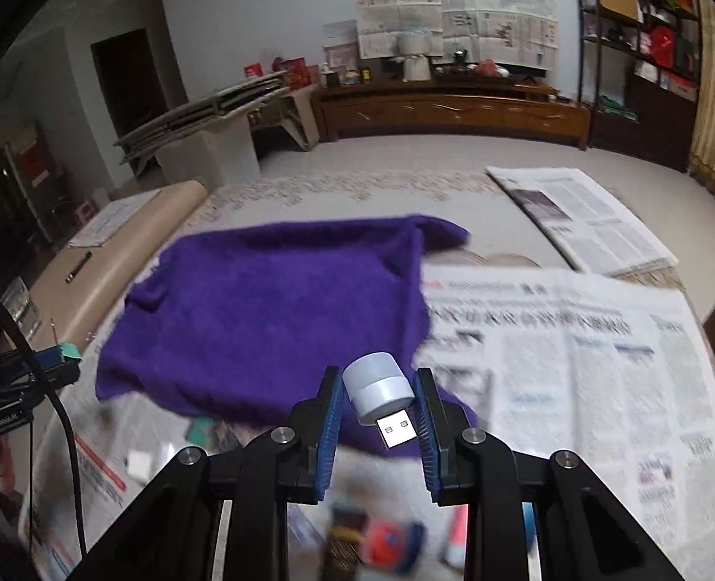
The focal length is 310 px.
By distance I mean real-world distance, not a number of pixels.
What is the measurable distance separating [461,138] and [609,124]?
1113 mm

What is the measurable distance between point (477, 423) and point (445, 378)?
44 mm

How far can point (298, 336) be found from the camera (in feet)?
0.883

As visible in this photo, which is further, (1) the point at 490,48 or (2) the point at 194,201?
(1) the point at 490,48

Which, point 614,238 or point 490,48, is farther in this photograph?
point 490,48

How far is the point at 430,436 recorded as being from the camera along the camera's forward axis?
2.91 inches

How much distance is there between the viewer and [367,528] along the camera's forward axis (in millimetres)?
141

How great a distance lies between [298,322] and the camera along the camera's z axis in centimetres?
28.1

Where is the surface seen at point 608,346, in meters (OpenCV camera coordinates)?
(0.214, 0.047, 0.199)

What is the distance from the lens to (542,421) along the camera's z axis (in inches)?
6.96

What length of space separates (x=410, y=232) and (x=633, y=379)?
0.815 ft

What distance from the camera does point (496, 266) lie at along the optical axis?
0.967ft

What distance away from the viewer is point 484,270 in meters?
0.290

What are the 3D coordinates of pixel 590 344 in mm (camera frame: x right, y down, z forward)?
(195, 44, 204)

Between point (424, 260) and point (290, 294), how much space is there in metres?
0.142

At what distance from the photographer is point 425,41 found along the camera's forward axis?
1423mm

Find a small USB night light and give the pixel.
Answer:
(380, 391)

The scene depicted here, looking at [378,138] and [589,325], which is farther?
[378,138]
